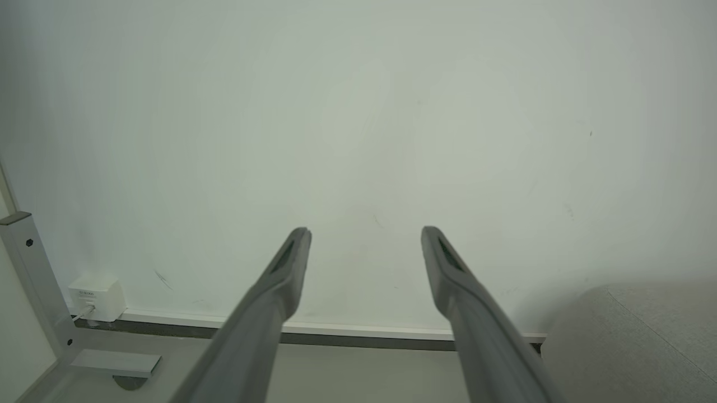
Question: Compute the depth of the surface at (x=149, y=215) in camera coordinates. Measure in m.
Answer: About 0.561 m

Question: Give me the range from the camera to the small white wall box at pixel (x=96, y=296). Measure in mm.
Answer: About 581 mm

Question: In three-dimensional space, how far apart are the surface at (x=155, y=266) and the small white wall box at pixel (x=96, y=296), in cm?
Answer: About 14.2 cm

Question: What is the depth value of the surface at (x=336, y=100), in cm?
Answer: About 49.0 cm

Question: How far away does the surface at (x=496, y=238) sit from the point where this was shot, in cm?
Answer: About 61.4 cm

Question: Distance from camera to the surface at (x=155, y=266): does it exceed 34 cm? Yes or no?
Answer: Yes

